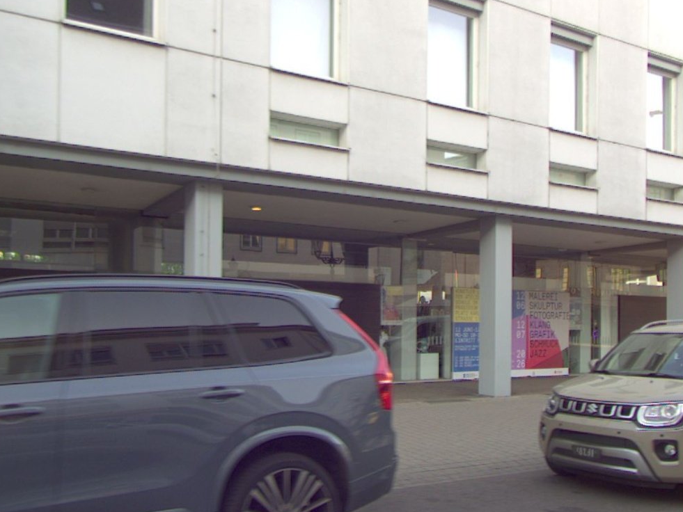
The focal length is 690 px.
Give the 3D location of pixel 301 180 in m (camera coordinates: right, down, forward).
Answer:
(-0.67, -1.17, 11.31)

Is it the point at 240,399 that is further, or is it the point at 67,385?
the point at 240,399

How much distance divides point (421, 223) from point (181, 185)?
250 inches

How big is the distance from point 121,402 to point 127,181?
26.3ft

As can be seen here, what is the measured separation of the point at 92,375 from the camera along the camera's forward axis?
350cm

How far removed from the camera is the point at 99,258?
14.8 m

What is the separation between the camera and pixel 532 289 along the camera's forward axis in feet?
60.8

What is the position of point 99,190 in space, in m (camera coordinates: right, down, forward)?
(-4.08, -1.07, 11.43)

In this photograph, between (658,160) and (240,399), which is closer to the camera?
(240,399)

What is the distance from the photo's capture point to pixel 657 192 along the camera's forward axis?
56.2ft

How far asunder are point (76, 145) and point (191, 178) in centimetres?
182

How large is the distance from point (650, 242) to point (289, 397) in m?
16.4

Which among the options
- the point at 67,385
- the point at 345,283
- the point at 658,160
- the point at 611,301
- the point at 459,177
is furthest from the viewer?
the point at 611,301

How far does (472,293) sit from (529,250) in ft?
15.4

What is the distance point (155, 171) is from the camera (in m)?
10.2

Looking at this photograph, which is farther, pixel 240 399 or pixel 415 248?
pixel 415 248

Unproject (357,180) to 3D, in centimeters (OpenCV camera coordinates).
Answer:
(25, -122, 1190)

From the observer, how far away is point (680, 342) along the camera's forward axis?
310 inches

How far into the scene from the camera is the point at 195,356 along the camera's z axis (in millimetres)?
3886

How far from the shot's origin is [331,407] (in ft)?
13.5

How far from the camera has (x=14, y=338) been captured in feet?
15.2

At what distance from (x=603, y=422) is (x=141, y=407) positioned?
4351 millimetres

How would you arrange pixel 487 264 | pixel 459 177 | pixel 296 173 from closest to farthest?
pixel 296 173
pixel 459 177
pixel 487 264
